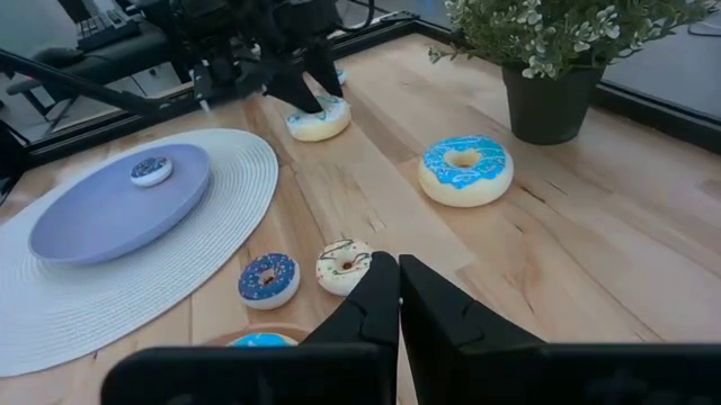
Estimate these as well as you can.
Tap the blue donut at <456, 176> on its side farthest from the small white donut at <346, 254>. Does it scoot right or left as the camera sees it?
left
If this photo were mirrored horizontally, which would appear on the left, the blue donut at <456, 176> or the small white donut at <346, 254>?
the blue donut
